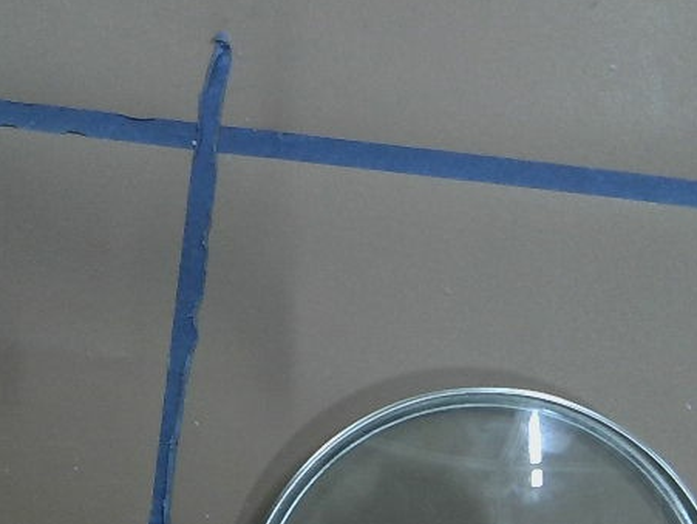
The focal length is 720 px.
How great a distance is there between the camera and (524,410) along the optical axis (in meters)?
0.259

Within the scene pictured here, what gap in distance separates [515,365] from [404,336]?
0.137 ft

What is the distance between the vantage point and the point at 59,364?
0.249 metres

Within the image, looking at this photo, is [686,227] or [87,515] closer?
[87,515]

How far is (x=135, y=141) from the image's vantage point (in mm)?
259

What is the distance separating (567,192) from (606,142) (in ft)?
0.077

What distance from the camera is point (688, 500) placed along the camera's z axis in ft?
0.849

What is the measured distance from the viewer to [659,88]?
10.90 inches

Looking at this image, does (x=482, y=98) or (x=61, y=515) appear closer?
(x=61, y=515)

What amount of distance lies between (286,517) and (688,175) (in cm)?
19.2

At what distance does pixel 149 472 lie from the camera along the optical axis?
0.248 meters

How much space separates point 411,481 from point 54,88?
191mm

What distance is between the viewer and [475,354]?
26.2cm

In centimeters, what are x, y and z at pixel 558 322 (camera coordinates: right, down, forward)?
(7.6, 2.2, 26.6)

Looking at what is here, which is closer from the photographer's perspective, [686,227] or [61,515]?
[61,515]

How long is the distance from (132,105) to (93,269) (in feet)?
0.200

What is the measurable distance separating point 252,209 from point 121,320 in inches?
2.43

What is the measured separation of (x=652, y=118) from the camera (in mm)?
276

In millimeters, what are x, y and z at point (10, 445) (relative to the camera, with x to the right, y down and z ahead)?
(-120, 65, 245)

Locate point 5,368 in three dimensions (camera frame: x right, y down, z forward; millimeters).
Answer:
(-122, 38, 247)

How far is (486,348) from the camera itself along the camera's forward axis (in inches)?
10.32
